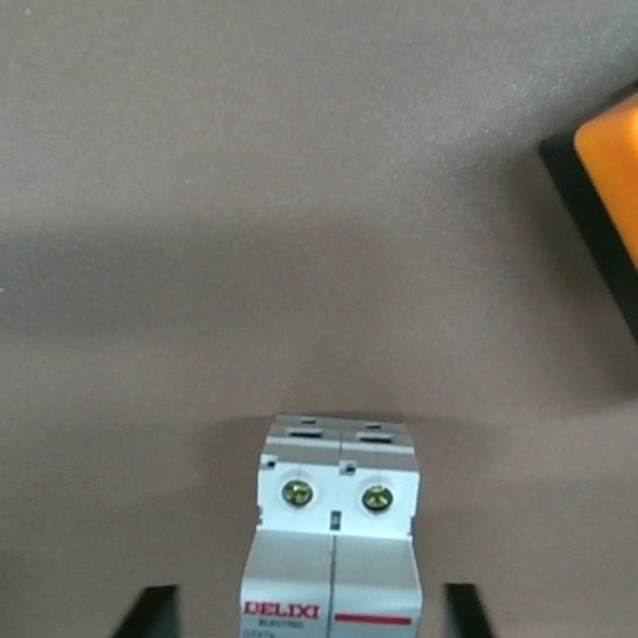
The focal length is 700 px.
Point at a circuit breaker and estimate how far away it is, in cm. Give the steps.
Pixel: (330, 601)
Endpoints: (239, 601), (421, 609)
Span in pixels = √((421 - 239)² + (609 - 601)²) = 182 px
Physical span ≈ 3.6 cm
Depth = focal length × physical span / span in pixels = 700 × 3.6 / 182 = 13.8 cm
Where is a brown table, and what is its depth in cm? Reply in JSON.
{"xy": [136, 141], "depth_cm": 17.9}
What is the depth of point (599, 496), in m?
0.200
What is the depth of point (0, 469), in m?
0.199
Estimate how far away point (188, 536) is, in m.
0.204
